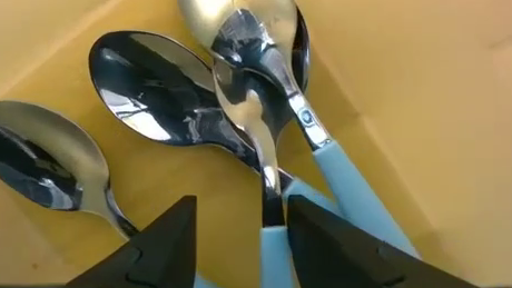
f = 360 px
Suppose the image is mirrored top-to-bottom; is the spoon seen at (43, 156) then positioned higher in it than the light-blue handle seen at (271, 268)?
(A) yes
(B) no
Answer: B
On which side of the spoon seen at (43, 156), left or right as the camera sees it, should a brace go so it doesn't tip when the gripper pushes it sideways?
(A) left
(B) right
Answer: A
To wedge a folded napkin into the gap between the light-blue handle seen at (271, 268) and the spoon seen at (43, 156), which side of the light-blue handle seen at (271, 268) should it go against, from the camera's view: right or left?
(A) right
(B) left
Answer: B
